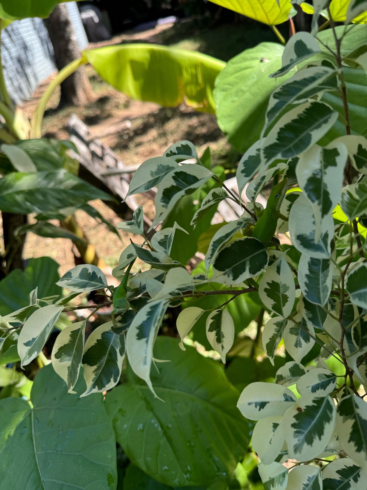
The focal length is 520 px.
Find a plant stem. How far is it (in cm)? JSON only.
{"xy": [49, 93], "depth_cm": 170.3}
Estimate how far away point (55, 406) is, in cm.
106.5
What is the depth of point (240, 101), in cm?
122.6
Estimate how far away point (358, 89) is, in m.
1.09
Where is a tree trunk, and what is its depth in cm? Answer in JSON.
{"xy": [67, 55], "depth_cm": 429.8}
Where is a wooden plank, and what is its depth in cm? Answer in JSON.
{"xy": [102, 169], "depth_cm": 204.3}
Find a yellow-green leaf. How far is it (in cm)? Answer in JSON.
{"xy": [159, 73], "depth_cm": 168.7}
